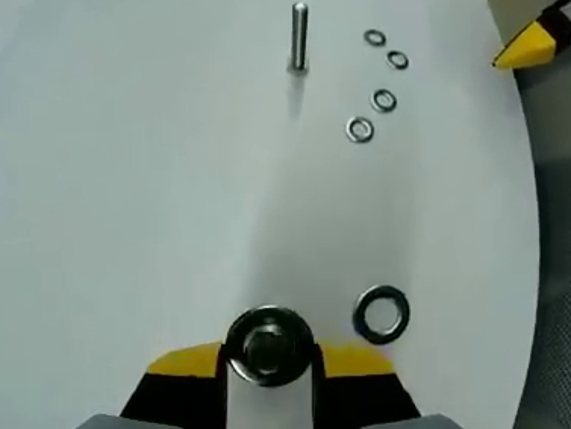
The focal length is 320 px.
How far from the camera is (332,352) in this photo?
0.095m

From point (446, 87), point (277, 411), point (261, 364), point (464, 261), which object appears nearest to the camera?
point (261, 364)

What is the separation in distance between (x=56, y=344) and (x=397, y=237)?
246mm

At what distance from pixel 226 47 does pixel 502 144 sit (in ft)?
0.764

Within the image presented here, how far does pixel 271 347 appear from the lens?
0.122 m

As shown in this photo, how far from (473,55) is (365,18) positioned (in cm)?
10.5

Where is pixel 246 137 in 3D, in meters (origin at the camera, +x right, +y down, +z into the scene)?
(-0.026, -0.051, 0.208)

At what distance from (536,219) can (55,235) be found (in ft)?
1.202

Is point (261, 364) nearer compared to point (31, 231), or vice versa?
point (261, 364)

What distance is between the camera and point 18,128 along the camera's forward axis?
0.213 metres

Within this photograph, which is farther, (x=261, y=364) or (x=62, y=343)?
(x=62, y=343)

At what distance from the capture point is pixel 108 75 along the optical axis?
0.223 m

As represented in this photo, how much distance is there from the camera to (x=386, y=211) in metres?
0.196

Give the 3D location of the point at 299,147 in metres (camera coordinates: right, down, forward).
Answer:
(0.009, -0.043, 0.206)

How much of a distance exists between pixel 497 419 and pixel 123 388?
26.5cm

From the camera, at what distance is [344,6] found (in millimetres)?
239

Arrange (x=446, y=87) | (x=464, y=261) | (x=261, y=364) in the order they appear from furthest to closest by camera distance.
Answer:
1. (x=446, y=87)
2. (x=464, y=261)
3. (x=261, y=364)

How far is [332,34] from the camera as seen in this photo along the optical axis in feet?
0.754

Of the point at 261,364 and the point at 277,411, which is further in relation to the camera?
the point at 277,411

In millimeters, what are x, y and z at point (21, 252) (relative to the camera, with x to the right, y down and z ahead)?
(-205, 32, 187)

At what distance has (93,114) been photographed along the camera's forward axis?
214 mm

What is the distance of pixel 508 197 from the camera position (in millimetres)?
199
